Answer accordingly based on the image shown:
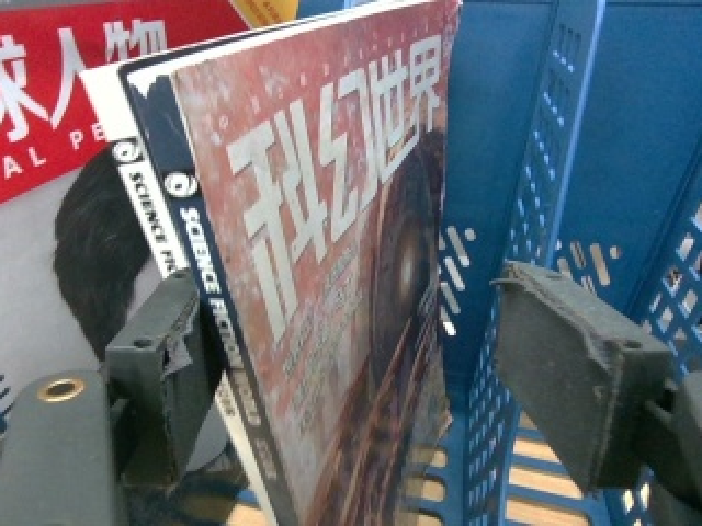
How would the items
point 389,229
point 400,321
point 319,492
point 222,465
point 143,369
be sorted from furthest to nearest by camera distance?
point 222,465, point 400,321, point 389,229, point 319,492, point 143,369

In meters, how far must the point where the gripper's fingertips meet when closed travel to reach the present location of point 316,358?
0.022

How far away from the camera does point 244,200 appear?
0.087 m

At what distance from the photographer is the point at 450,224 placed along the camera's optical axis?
296mm

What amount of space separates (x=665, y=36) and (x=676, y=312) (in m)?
0.133

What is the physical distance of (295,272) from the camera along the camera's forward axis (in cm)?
10.7

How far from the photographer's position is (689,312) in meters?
0.243

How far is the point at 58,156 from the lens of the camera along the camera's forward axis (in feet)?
0.488

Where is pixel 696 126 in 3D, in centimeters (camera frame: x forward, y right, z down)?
(24.5, 17.0, -6.8)

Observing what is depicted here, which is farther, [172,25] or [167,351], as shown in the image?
[172,25]

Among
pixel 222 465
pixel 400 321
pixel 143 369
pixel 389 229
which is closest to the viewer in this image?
pixel 143 369

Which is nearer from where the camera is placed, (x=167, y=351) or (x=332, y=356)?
(x=167, y=351)

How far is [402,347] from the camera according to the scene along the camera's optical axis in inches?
8.45

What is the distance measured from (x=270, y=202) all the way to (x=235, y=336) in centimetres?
3.4

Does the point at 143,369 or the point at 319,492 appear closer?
the point at 143,369

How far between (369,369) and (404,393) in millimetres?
63

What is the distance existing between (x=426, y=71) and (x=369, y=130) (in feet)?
0.247

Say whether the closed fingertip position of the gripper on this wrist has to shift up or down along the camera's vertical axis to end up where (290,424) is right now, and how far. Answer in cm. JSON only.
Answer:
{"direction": "down", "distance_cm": 2.9}

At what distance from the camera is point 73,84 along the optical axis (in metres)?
0.151

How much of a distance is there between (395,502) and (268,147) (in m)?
0.186

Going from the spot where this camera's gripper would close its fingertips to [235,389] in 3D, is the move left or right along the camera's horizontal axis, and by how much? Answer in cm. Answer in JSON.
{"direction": "left", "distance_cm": 2.1}

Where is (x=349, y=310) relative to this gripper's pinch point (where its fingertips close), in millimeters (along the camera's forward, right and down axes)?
(32, -2, 8)

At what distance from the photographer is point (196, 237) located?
3.11 inches

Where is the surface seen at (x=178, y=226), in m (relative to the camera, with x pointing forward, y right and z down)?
(0.079, -0.029, -0.006)

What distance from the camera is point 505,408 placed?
0.208 metres

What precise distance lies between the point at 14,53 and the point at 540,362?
0.525 ft

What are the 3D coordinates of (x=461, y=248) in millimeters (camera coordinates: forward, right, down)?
(302, 68, -9)
